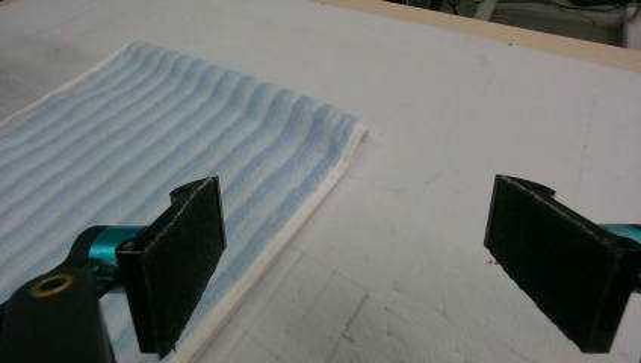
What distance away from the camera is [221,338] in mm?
152

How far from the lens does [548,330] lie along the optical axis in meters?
0.144

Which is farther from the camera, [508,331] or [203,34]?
[203,34]

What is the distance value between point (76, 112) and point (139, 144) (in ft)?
0.267

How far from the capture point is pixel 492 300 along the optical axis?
0.154 meters

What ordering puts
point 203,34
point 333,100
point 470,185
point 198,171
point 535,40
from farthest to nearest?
point 203,34
point 535,40
point 333,100
point 198,171
point 470,185

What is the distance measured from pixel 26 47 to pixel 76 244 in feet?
1.351

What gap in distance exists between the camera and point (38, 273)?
0.590ft

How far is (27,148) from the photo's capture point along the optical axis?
9.61 inches

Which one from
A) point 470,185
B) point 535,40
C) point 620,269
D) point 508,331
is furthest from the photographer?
point 535,40

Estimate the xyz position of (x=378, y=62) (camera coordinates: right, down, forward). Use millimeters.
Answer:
(51, -103, 285)

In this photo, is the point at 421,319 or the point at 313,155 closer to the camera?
the point at 421,319

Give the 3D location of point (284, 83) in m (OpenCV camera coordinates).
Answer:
(-0.029, -0.081, 0.276)

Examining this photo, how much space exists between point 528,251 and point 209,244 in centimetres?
8.4

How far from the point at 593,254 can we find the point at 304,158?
6.74 inches

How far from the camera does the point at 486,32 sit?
31.0 centimetres

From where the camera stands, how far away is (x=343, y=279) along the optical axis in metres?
0.166

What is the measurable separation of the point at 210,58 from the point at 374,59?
0.502 ft

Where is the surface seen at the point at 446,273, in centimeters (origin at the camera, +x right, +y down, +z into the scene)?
(6.3, 4.6, 16.4)

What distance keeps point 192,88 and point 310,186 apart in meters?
0.153

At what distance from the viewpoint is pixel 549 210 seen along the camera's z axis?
0.075 m

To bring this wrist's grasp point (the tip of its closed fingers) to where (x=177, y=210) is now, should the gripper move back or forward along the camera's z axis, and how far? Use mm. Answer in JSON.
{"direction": "back", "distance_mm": 35}

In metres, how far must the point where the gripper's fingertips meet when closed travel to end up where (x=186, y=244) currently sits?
0.053

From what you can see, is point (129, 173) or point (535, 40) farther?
point (535, 40)

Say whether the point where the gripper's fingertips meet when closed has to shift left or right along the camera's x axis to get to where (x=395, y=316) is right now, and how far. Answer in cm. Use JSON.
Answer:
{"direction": "right", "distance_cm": 2.6}

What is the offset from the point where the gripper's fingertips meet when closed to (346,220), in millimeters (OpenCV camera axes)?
(6, 16, 76)

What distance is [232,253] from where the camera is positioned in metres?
0.179
